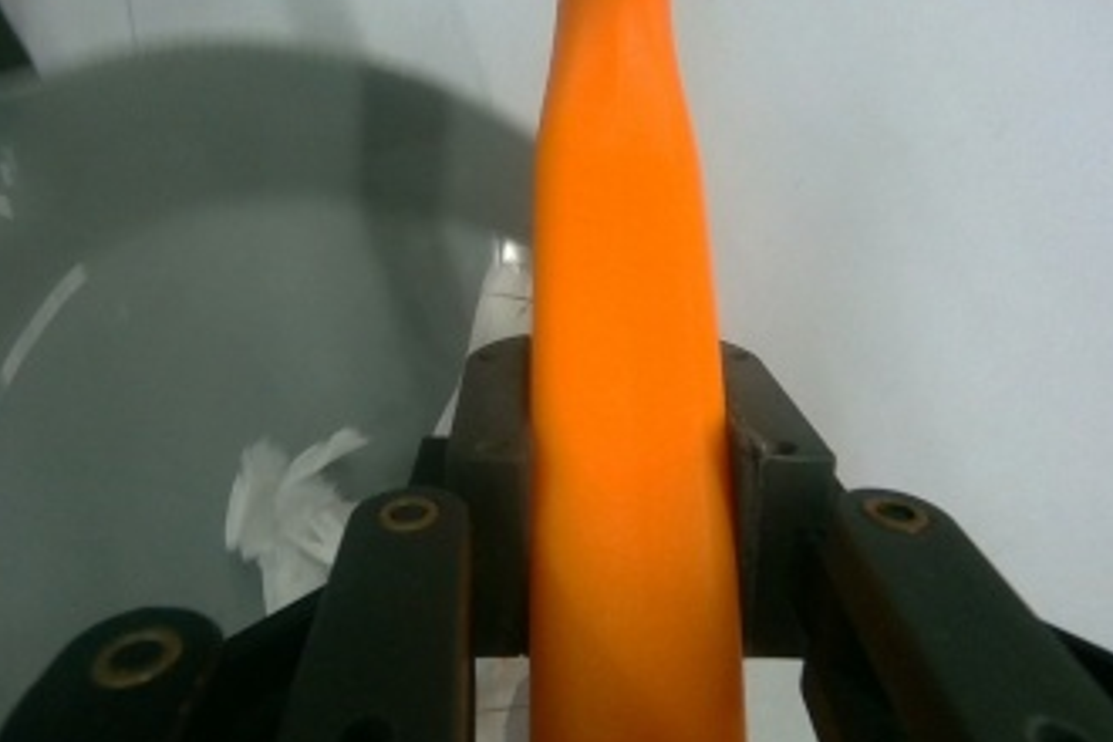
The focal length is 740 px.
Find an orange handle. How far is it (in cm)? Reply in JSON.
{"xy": [635, 639], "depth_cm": 7.5}
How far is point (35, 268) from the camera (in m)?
0.176
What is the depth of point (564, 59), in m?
0.108
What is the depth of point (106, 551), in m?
0.154
